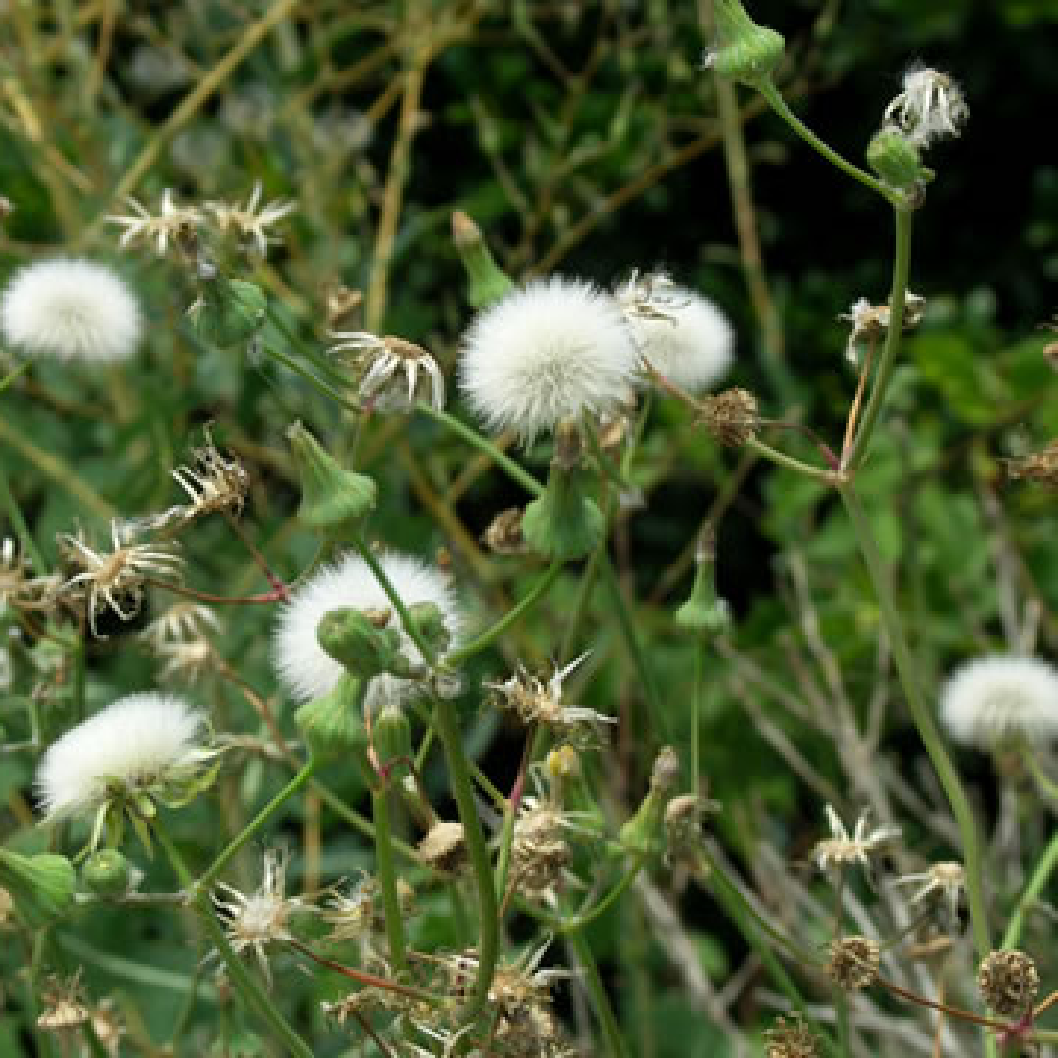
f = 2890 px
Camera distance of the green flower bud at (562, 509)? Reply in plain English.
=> It's about 37.6 cm away.
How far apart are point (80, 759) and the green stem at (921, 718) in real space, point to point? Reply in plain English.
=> I'd say 11.6 cm.
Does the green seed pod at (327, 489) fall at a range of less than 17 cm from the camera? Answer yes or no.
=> No.
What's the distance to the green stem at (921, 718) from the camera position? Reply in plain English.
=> Around 39.8 cm.
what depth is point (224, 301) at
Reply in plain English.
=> Roughly 41.6 cm from the viewpoint.
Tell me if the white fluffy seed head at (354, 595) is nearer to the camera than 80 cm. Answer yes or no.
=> Yes.
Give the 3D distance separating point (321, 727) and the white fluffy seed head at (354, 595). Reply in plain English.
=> Roughly 2.7 cm in a straight line.
